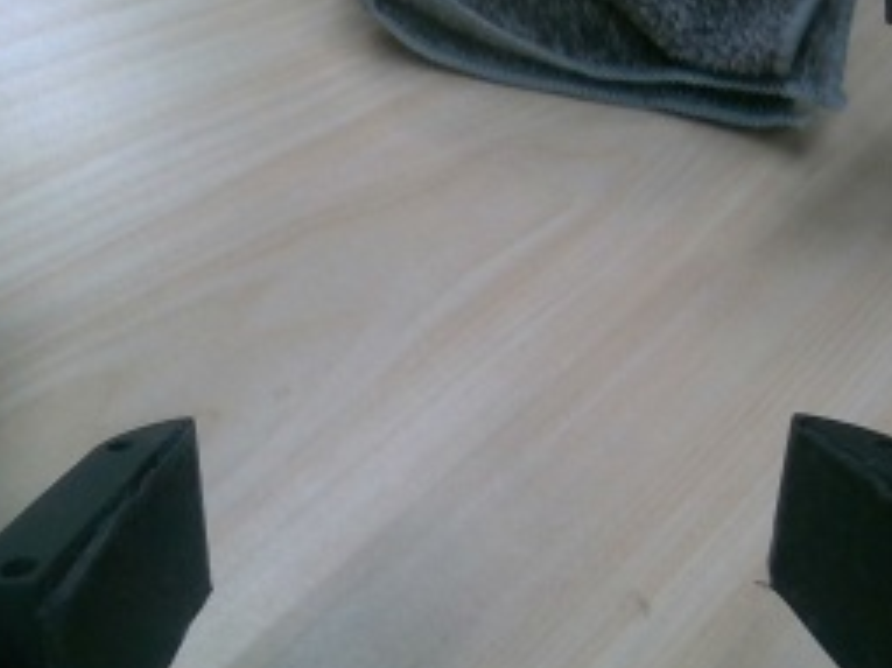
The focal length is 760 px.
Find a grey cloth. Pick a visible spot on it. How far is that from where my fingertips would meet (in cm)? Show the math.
Where the fingertips would meet: pixel (482, 463), depth ≈ 11.4 cm
Grey cloth: pixel (729, 57), depth ≈ 21.8 cm
Forward = object depth - fingertip depth = 21.8 - 11.4 = 10.4 cm
Right of the fingertips ≈ 8.1 cm
Down from the fingertips ≈ -11.1 cm
Total distance = √(forward² + right² + down²) = √(10.4² + 8.1² + (-11.1)²) = 17.2 cm
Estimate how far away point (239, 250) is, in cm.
18.5
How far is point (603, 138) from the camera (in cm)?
22.6
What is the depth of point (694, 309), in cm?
19.6
